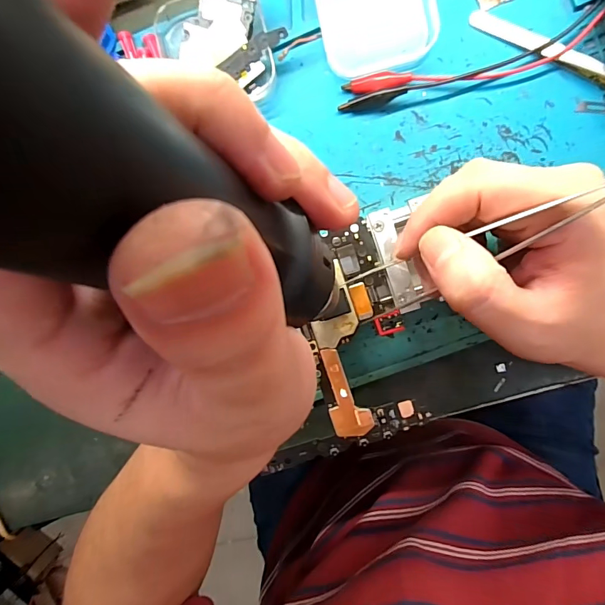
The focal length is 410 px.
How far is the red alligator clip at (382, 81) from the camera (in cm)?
23.9
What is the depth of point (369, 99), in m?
0.238
